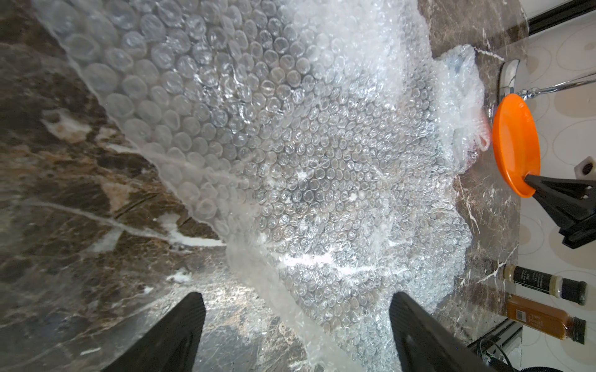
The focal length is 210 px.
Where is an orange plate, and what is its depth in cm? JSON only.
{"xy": [516, 143], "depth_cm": 35.6}
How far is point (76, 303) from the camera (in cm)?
10.3
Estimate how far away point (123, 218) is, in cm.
11.2
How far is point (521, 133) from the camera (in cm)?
35.5
